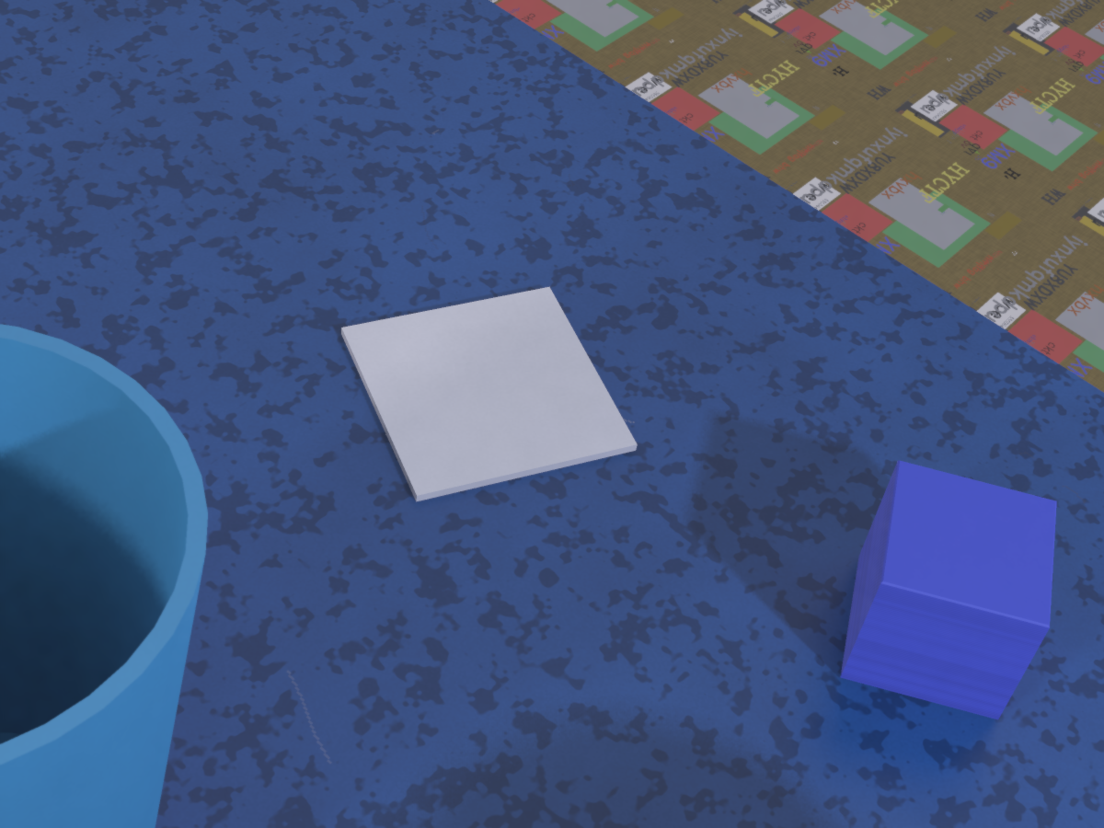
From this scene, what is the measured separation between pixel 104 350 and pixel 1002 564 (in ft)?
0.709

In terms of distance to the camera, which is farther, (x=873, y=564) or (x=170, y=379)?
(x=170, y=379)

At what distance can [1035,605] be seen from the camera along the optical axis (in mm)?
376

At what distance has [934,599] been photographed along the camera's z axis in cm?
37.5

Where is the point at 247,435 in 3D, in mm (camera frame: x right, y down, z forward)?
(-72, 5, 427)

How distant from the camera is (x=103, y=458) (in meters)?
0.305

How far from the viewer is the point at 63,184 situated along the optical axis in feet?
1.563

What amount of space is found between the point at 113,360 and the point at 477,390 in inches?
3.46

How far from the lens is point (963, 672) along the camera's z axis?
0.389 metres

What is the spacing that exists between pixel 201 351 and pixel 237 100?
9.8cm

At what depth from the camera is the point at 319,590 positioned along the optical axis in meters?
0.399

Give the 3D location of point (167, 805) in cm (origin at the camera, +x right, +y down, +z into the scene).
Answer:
(-7.6, 7.8, 36.0)

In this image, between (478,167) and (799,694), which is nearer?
(799,694)

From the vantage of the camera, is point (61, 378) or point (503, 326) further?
point (503, 326)

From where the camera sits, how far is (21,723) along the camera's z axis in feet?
1.180

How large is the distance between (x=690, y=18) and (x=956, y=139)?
0.303 metres

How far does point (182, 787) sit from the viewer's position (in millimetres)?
363
